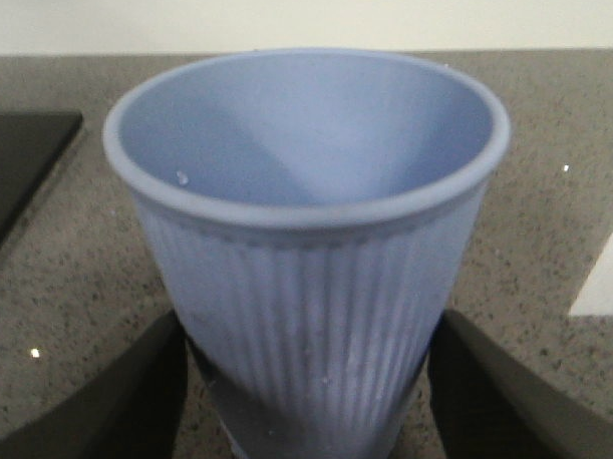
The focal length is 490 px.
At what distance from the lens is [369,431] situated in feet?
0.365

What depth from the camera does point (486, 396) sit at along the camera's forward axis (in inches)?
3.33

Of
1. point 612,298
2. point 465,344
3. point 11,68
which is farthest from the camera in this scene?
point 11,68

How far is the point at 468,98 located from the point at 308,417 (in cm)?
7.2

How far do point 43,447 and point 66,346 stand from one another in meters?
0.141

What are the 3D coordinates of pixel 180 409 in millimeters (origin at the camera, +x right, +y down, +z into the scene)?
(-27, 39, 108)

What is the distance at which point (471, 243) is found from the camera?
23.3 cm

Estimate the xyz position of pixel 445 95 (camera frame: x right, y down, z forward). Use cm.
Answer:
(3.0, -2.9, 10.6)

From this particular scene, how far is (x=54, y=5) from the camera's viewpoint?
374 mm

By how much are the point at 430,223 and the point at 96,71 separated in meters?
0.372

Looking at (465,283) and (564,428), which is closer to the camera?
(564,428)

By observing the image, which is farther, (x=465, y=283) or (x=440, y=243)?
(x=465, y=283)

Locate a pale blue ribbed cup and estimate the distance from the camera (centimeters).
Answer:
(308, 237), 6.5 centimeters

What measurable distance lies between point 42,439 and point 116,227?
189 millimetres

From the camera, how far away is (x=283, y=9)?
382 millimetres

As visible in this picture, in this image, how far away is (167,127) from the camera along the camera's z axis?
10.5 centimetres

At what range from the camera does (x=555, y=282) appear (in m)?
0.215

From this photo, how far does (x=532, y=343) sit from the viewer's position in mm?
192
